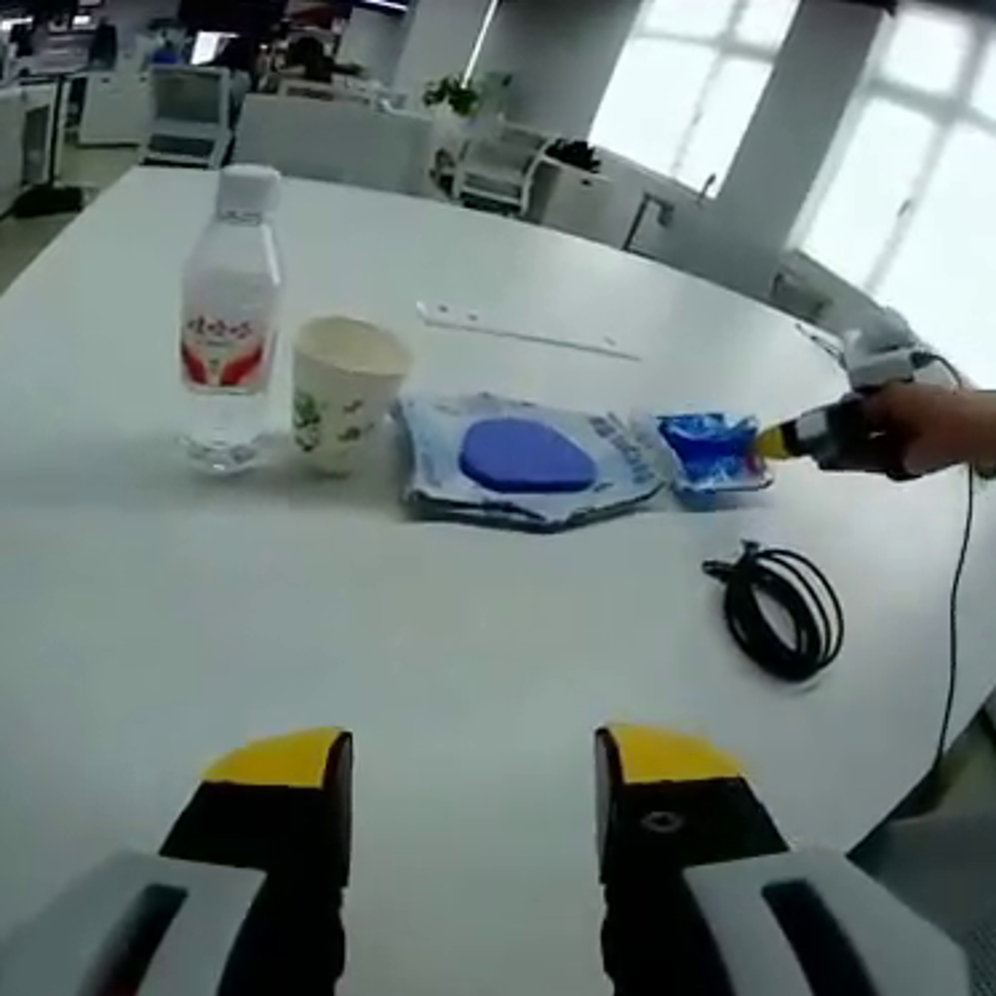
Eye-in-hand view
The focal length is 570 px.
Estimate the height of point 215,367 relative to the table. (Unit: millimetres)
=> 76 millimeters
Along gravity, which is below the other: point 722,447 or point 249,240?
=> Point 722,447
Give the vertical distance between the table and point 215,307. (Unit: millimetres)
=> 109 millimeters
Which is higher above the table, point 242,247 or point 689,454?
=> Point 242,247
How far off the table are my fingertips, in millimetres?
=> 120 millimeters
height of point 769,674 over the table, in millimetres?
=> 0 millimeters
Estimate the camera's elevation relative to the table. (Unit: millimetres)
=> 233 millimeters
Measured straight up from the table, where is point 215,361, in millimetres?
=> 80 millimeters
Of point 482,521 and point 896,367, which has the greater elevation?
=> Point 896,367
